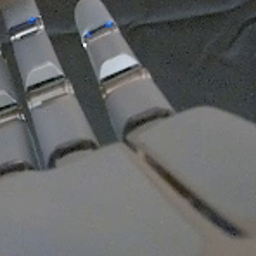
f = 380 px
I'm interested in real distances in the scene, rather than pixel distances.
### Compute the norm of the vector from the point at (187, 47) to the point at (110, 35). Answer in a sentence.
The point at (187, 47) and the point at (110, 35) are 29.0 centimetres apart.

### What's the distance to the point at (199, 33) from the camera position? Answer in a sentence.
From the lens, the point at (199, 33) is about 43.9 centimetres away.

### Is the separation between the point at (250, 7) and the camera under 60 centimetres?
Yes.

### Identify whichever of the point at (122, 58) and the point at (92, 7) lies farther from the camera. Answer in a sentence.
As for the point at (122, 58) and the point at (92, 7), the farther away is the point at (92, 7).

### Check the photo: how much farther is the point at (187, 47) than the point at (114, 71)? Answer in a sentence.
The depth of the point at (187, 47) minus the depth of the point at (114, 71) comes out to 29.6 centimetres.

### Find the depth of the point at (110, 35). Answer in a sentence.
The camera sees the point at (110, 35) at a depth of 15.8 centimetres.

